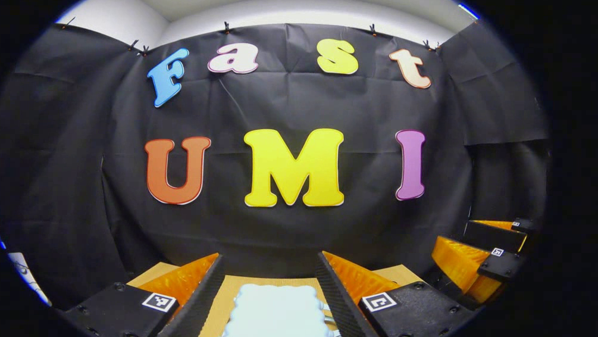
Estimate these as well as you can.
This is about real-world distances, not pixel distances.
The estimated distance from the spot at pixel (309, 60) to the spot at pixel (324, 186) is 0.577 m.
Seen from the camera, the spot at pixel (347, 186) lies at a depth of 0.637 m.
The distance of the spot at pixel (137, 250) from the spot at pixel (202, 91) is about 0.846 m.
The vector from the spot at pixel (347, 186) to the spot at pixel (141, 198) has a length of 0.812 m.
The depth of the spot at pixel (239, 57) is 0.642 m.
The camera depth at the spot at pixel (324, 186) is 0.629 m.
Relative to the camera, the spot at pixel (309, 60) sits at a depth of 0.665 m.
By my estimate, the spot at pixel (137, 250) is 0.524 m from the camera.
